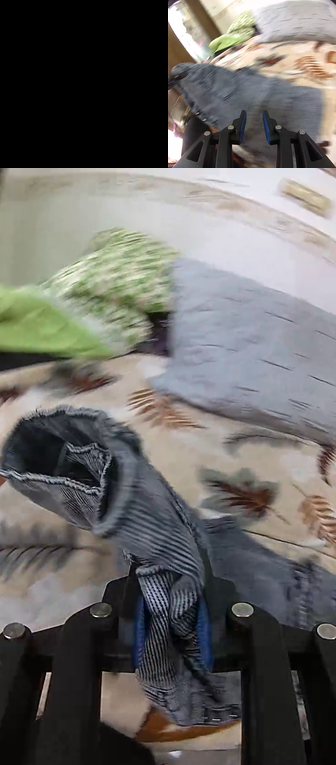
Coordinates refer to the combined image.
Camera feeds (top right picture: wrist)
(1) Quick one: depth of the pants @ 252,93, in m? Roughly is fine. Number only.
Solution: 0.20
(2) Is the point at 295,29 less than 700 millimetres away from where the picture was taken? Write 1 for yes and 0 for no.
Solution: 1
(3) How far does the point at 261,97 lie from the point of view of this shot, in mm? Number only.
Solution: 185
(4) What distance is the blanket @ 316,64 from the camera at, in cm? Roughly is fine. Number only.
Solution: 21
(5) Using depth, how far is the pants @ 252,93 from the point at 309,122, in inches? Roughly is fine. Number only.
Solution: 6
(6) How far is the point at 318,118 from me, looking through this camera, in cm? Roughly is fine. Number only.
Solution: 10
